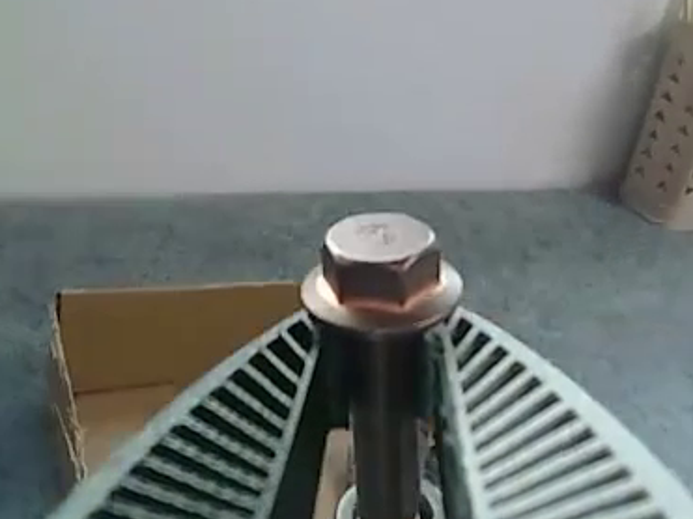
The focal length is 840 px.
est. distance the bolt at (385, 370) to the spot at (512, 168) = 568 mm.
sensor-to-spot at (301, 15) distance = 520 mm.
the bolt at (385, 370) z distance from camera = 111 mm.
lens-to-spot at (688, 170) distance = 650 mm.
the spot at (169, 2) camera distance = 485 mm.
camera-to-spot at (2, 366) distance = 382 mm.
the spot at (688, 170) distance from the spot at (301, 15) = 337 mm.
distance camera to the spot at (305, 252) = 522 mm.
